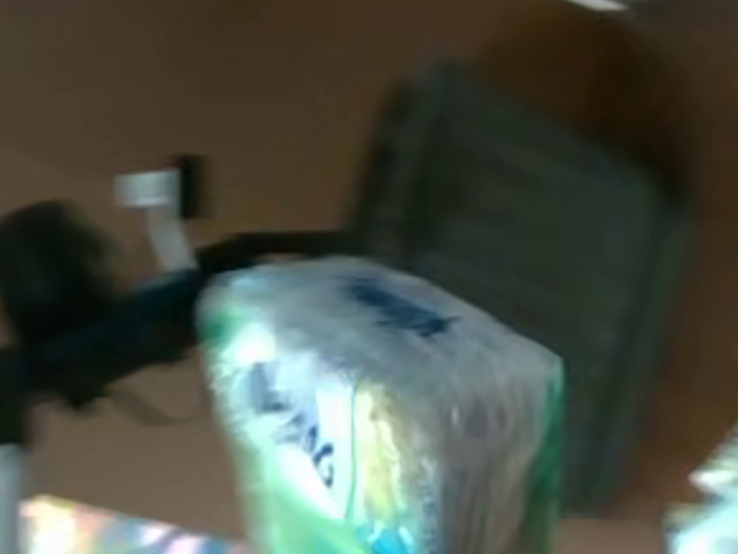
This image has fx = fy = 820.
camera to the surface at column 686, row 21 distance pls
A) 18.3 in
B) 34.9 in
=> B
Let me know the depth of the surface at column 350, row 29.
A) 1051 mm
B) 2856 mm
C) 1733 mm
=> A
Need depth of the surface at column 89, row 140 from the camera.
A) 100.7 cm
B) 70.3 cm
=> A
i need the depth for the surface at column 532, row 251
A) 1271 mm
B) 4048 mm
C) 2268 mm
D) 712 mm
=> D
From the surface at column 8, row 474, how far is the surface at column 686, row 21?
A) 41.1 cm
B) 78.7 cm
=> B
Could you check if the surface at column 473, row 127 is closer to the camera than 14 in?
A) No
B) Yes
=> A
